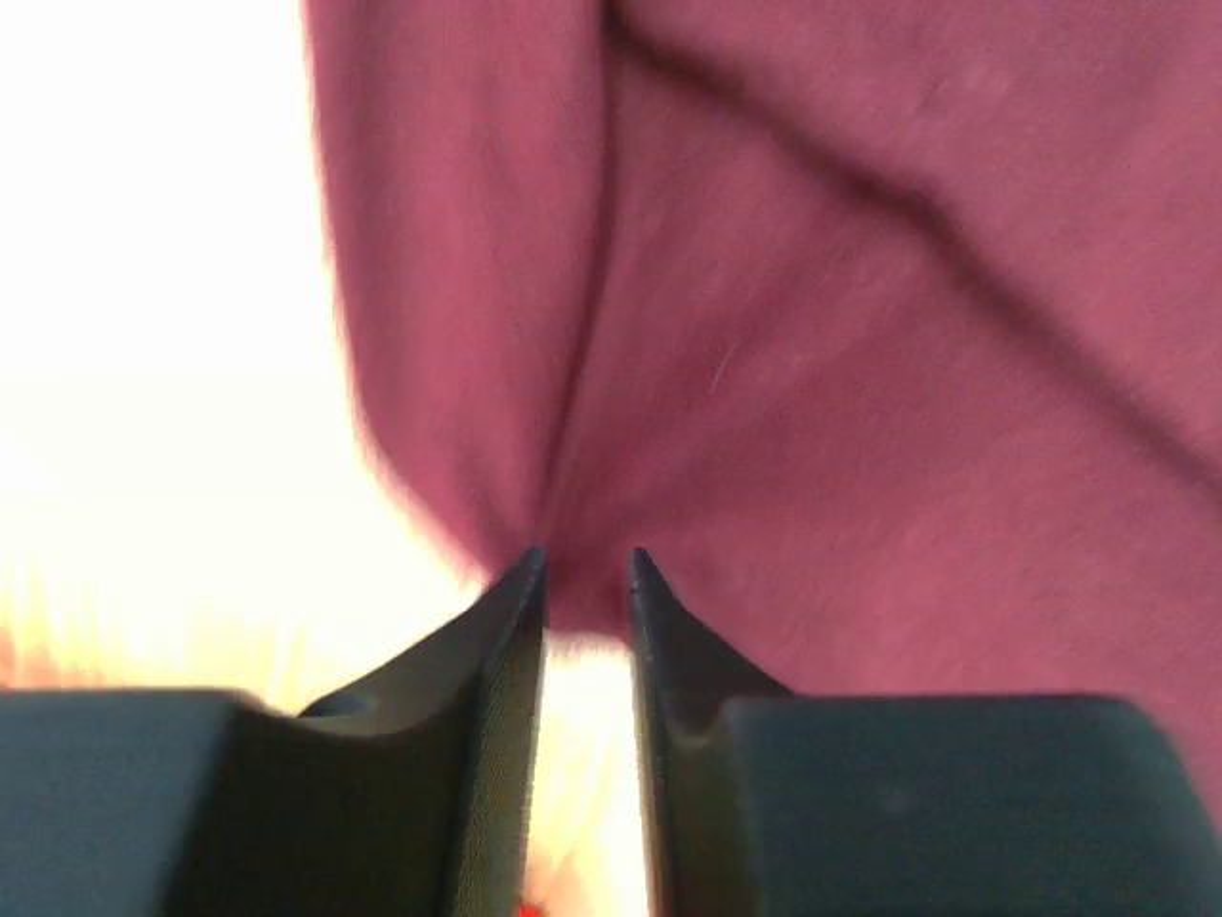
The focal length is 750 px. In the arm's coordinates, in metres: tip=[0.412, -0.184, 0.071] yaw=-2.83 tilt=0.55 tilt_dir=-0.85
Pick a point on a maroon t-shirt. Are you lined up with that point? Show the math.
Maroon t-shirt: at (862, 344)
Going straight down, the gripper lands at: (616, 507)
Offset right in the image ≈ 0.051 m
Offset up in the image ≈ 0.039 m
Image right, in the arm's axes = (cos(yaw), sin(yaw)) = (cos(-2.83), sin(-2.83)) = (-0.952, -0.307)
Image up, in the arm's axes = (-sin(yaw), cos(yaw)) = (0.307, -0.952)
Move = offset right · image right + offset up · image up = 0.051 · (-0.952, -0.307) + 0.039 · (0.307, -0.952) = (-0.037, -0.053) m
Target = tip + move = (0.412, -0.184) + (-0.037, -0.053) = (0.375, -0.237) m
Length of the move = √((-0.037)² + (-0.053)²) = 0.065 m
Lined up (within 0.02 m)? 0.065 ≥ 0.02, so no
